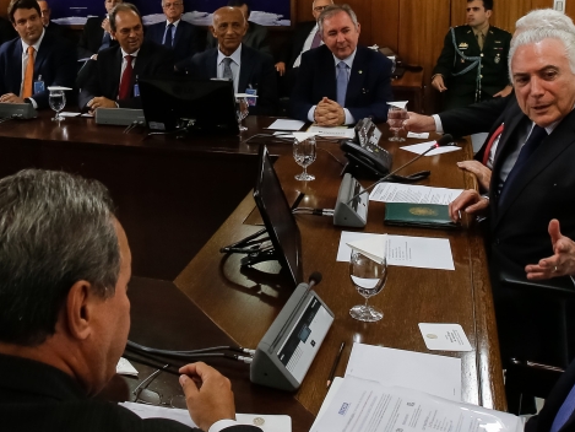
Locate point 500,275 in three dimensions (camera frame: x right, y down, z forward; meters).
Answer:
(0.59, 0.17, 2.00)

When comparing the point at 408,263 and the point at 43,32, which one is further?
the point at 43,32

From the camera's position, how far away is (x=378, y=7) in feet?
22.5

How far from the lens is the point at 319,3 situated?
21.5ft

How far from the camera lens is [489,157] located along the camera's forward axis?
124 inches

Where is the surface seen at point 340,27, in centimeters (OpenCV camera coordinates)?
(30, -106, 407)

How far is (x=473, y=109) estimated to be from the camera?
3.48 m

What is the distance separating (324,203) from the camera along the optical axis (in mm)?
2507

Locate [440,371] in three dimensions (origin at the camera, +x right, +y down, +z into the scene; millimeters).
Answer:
(297, 300, 1384)

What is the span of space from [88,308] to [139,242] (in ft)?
8.94

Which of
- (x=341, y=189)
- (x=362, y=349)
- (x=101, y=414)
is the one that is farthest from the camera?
(x=341, y=189)

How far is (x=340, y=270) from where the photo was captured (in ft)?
6.22

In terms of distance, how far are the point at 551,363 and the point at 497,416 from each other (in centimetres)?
111

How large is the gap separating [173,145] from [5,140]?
89 centimetres

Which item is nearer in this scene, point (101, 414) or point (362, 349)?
point (101, 414)

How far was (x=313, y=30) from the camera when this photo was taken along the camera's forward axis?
666cm

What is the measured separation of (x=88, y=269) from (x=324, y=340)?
0.74 m

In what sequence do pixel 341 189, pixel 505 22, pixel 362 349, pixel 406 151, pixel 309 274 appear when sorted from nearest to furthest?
pixel 362 349 → pixel 309 274 → pixel 341 189 → pixel 406 151 → pixel 505 22

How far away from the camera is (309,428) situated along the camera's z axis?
121cm

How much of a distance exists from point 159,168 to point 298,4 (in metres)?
4.07

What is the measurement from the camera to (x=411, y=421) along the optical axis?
1.19 meters

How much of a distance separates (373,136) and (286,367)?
1993mm

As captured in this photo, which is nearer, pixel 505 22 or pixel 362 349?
pixel 362 349
